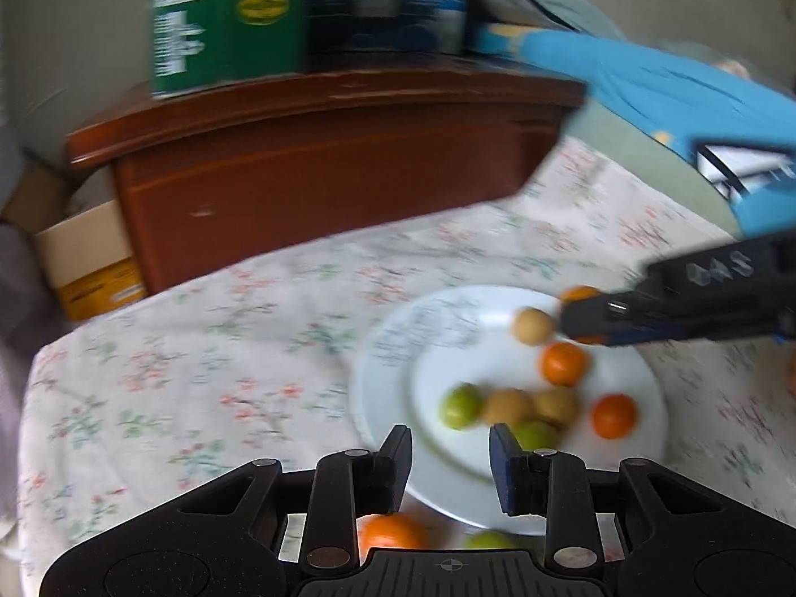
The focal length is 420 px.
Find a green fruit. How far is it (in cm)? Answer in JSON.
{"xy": [459, 410], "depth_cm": 23.6}
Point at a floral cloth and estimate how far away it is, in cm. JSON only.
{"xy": [227, 370], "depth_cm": 26.2}
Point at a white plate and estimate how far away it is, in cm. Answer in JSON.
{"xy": [447, 339], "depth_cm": 30.1}
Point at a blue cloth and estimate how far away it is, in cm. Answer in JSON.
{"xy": [688, 104], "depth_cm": 30.5}
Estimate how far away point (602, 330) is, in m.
0.182
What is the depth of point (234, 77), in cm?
22.7
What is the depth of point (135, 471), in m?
0.193
